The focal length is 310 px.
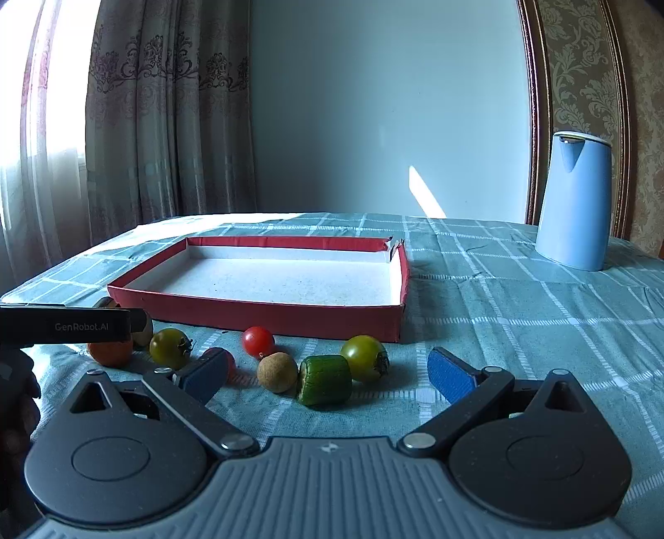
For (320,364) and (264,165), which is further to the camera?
(264,165)

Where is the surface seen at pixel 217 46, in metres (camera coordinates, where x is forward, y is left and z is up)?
(1.051, 0.501, 1.037)

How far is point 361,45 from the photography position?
3.354ft

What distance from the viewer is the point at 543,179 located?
2.665 feet

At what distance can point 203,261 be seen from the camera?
0.44m

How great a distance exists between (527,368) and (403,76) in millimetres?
1174

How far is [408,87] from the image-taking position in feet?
3.31

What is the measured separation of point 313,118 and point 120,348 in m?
1.26

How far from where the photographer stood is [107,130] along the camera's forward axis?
31.24 inches

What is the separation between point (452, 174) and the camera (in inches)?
41.25

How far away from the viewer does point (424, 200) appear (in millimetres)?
1136

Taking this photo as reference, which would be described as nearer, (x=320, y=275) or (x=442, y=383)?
(x=442, y=383)

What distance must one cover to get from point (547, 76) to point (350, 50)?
786mm

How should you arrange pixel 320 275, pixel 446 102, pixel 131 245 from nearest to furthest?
pixel 320 275 → pixel 131 245 → pixel 446 102

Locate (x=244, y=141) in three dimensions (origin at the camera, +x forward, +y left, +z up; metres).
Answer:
(1.356, 0.401, 0.645)

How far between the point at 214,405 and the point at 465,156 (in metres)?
1.13

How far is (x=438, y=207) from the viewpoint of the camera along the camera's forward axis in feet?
3.67

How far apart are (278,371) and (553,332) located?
25.8 cm

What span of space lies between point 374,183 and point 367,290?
95.3 centimetres

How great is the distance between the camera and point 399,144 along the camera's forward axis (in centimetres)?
110.4

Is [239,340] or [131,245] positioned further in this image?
[131,245]

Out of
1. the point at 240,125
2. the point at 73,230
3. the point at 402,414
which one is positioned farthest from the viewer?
the point at 240,125

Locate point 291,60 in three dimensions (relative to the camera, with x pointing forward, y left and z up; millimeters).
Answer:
(1160, 165, 982)
